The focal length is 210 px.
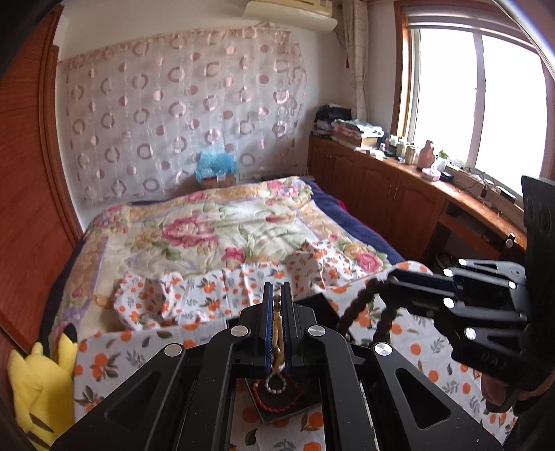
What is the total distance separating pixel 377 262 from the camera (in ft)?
2.664

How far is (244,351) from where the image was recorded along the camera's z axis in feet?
0.238

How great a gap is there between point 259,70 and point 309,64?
53.3cm

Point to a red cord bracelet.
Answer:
(264, 402)

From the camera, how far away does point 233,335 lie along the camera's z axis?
0.076m

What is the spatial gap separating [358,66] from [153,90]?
1.834 metres

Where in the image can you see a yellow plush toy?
(42,382)

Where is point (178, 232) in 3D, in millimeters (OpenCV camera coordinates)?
(-478, -17, 953)

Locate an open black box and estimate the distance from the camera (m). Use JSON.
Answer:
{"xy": [323, 305], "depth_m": 0.259}

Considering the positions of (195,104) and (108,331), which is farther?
(195,104)

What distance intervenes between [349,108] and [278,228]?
1.640m

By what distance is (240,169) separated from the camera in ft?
6.456

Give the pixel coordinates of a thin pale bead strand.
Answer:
(276, 333)

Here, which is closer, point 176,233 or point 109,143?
point 176,233

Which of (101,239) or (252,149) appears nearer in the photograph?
(101,239)

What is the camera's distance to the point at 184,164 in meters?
1.732

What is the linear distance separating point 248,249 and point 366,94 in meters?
1.928

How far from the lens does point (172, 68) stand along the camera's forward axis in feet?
3.912

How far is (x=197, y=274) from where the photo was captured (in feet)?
2.345

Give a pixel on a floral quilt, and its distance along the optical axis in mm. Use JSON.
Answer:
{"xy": [208, 232], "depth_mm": 955}

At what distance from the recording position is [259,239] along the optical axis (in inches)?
36.23

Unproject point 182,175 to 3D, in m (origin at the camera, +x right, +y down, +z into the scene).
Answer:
(-0.870, -0.559, 1.774)
